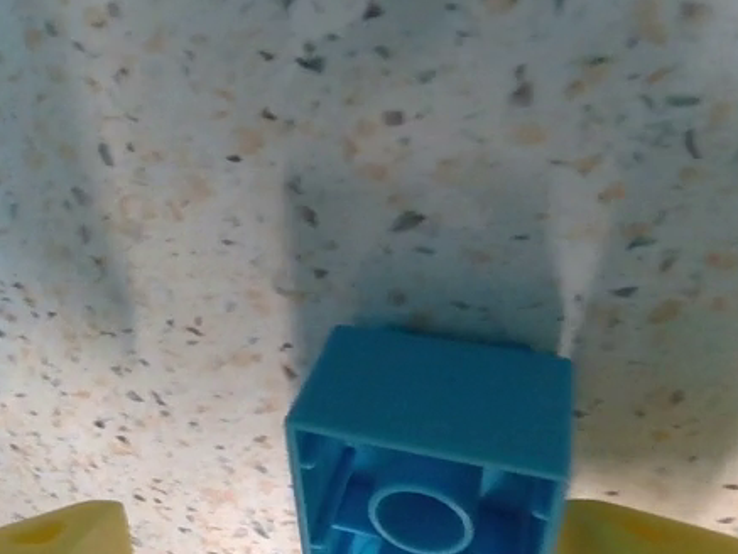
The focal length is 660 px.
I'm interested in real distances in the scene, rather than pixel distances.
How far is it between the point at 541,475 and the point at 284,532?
7.6 cm

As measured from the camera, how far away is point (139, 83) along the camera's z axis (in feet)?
0.273

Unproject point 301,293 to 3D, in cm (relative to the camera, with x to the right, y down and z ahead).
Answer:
(-1.0, 0.2, 9.5)

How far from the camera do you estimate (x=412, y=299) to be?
0.091 metres

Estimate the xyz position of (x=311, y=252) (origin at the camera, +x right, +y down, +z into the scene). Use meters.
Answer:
(-0.008, -0.003, 0.091)

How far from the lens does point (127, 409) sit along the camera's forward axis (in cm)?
12.1

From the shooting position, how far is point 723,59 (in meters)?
0.066

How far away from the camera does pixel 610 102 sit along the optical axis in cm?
7.0

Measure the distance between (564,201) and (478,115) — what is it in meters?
0.014

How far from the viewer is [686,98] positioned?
0.068 m

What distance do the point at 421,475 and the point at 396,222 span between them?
0.031 meters

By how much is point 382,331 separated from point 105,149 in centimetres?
4.6

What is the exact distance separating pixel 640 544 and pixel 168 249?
73mm

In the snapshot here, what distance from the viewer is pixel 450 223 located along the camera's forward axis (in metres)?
0.083

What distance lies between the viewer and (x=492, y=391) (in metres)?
0.080

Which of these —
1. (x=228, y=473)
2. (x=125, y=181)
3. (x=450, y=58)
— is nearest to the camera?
(x=450, y=58)

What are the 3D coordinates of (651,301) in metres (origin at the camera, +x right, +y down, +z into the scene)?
(0.034, 0.003, 0.082)

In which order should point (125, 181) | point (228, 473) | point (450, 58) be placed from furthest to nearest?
1. point (228, 473)
2. point (125, 181)
3. point (450, 58)

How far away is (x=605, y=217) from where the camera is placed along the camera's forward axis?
7.7cm

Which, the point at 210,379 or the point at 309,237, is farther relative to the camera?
the point at 210,379

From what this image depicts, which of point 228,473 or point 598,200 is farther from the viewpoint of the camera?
point 228,473

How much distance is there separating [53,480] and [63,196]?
0.255 ft

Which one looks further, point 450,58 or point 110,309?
point 110,309
